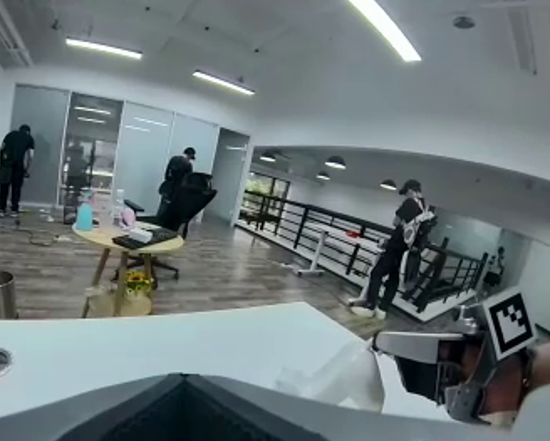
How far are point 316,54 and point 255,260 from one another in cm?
380.1

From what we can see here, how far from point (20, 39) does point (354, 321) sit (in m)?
5.708

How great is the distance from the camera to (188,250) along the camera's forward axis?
133.62 inches

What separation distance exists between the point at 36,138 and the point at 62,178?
0.945 meters

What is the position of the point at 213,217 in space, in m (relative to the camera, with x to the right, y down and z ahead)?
(-1.425, -0.094, 5.945)

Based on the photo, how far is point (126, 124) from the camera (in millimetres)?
4350

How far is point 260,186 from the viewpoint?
6.166m

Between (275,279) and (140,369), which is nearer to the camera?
(140,369)

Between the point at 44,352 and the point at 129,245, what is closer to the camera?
the point at 44,352

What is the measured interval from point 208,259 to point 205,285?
3.025ft

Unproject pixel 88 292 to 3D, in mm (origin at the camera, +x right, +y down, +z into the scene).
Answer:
(-1039, 407, 1133)

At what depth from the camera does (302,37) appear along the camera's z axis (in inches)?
155.46

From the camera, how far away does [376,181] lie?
5.006 metres

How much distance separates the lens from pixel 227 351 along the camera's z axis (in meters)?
0.443

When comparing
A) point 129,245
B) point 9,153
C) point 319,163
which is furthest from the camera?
point 319,163

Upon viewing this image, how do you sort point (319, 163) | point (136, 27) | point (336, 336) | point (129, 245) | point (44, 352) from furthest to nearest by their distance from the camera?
point (319, 163), point (136, 27), point (129, 245), point (336, 336), point (44, 352)

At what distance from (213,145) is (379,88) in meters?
3.487

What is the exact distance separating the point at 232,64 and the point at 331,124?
7.952ft

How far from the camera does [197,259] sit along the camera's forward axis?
3.181m

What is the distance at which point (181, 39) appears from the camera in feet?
13.197

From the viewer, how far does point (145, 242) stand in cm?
101.1

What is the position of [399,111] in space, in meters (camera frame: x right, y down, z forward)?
(1.918, -1.605, 3.813)

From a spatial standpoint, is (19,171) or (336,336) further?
(19,171)
